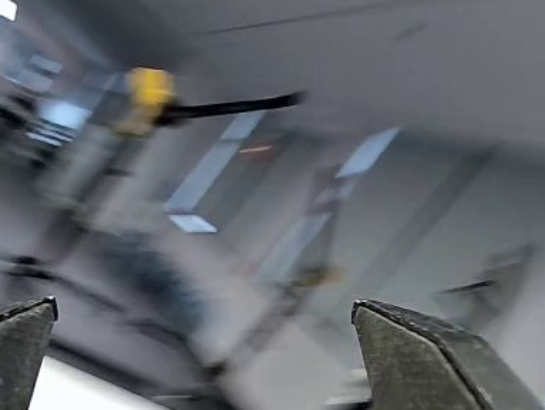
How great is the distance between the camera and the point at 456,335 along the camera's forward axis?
7.4cm

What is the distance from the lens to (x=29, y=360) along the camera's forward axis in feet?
0.26

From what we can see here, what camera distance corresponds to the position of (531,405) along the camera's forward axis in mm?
61

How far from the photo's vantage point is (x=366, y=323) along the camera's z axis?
3.78 inches

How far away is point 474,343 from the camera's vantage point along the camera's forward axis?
7.2 centimetres

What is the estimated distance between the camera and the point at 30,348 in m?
0.08

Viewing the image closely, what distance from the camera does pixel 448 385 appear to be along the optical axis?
0.07 m

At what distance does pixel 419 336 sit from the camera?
0.249 ft
